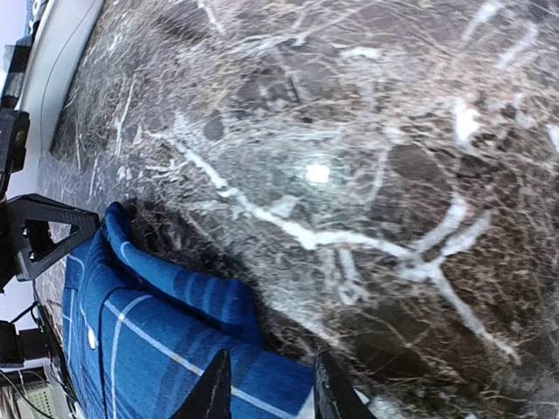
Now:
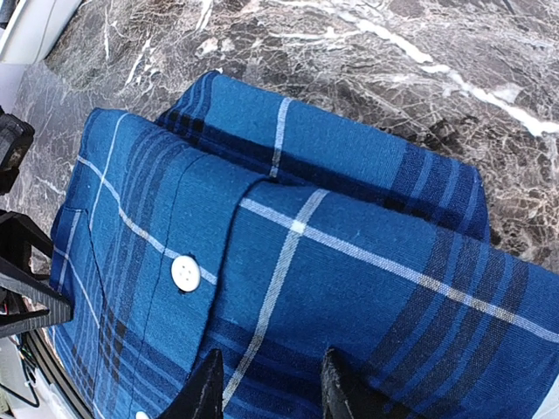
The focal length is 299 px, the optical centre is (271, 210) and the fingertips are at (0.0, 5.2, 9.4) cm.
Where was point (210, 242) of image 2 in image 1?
[95, 322]
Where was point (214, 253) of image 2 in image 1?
[96, 328]
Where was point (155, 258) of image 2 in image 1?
[86, 328]
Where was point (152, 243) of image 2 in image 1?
[85, 319]
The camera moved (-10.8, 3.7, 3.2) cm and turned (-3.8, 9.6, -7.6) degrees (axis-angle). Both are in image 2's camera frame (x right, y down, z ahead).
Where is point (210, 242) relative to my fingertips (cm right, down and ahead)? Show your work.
In image 1: (95, 322)
Lens distortion: too large to triangulate
Estimated depth ≈ 9.4 cm
Right of the camera = (x - centre x) * depth / focal length = (210 - 271) * 9.4 / 299 = -1.9 cm
Down from the camera = (y - centre y) * depth / focal length = (242 - 210) * 9.4 / 299 = 1.0 cm
Offset = (right, down, depth) - fingertips = (-1.9, 1.0, 9.4) - (0.0, 5.2, 9.4) = (-1.9, -4.2, 0.0) cm
Between the fingers? no
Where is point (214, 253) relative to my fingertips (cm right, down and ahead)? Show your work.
In image 1: (96, 328)
Lens distortion: too large to triangulate
Estimated depth ≈ 9.3 cm
Right of the camera = (x - centre x) * depth / focal length = (214 - 271) * 9.3 / 299 = -1.8 cm
Down from the camera = (y - centre y) * depth / focal length = (253 - 210) * 9.3 / 299 = 1.3 cm
Offset = (right, down, depth) - fingertips = (-1.8, 1.3, 9.3) - (0.0, 5.2, 9.4) = (-1.8, -3.9, -0.1) cm
Between the fingers? no
